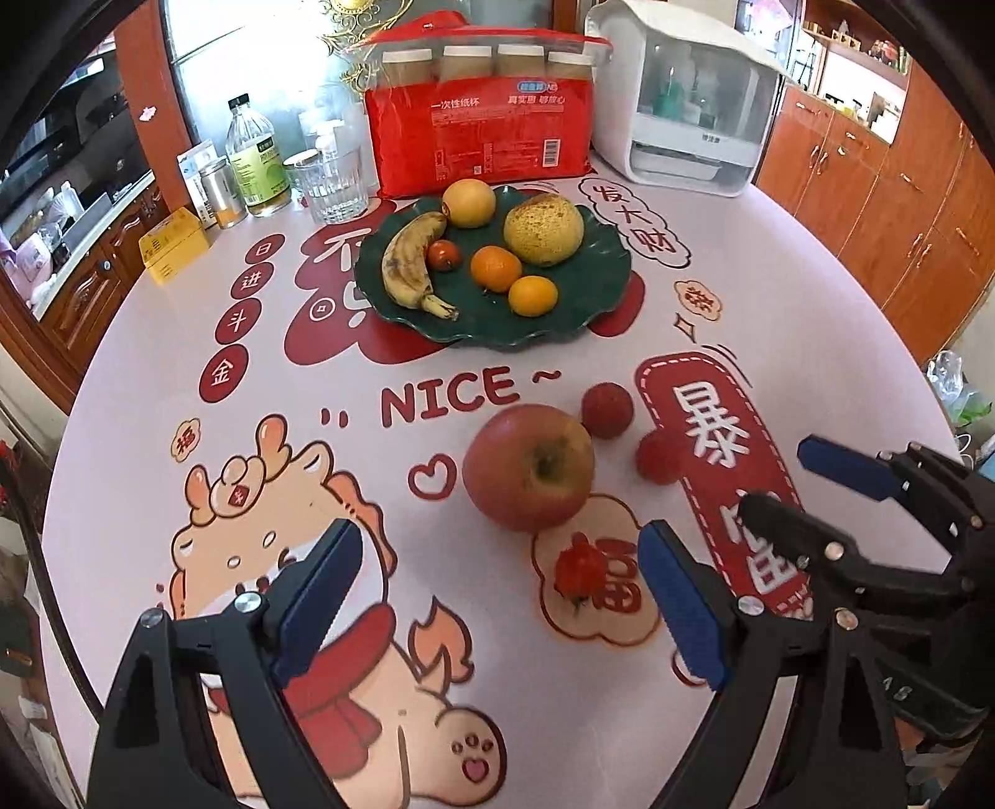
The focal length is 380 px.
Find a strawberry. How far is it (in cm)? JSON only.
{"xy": [579, 576], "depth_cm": 16.8}
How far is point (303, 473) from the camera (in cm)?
21.8
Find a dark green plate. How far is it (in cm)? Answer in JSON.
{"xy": [597, 293], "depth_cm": 27.7}
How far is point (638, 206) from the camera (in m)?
0.395
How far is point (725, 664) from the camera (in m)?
0.055
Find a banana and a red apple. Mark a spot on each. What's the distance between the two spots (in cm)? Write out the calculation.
Banana: pixel (408, 265), depth ≈ 26.4 cm
Red apple: pixel (529, 467), depth ≈ 16.4 cm
Difference across the image ≈ 15.8 cm
Depth difference = 26.4 - 16.4 = 10.0 cm
Straight-line distance = √(difference across the image² + depth difference²) = √(15.8² + 10.0²) = 18.7 cm
